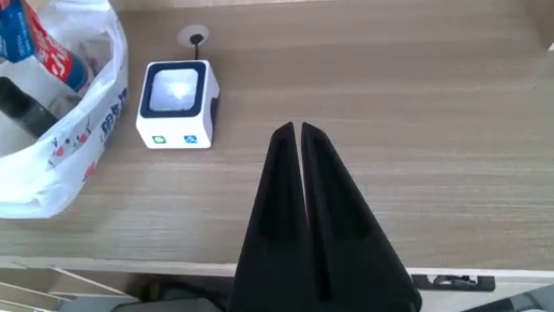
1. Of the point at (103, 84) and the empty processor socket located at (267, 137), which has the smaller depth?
Empty processor socket not visible.
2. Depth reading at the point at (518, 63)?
About 0.55 meters.
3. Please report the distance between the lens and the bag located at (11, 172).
About 0.39 meters.
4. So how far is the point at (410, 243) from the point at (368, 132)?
About 0.16 meters.
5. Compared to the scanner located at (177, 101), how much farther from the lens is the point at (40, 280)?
About 0.49 meters.
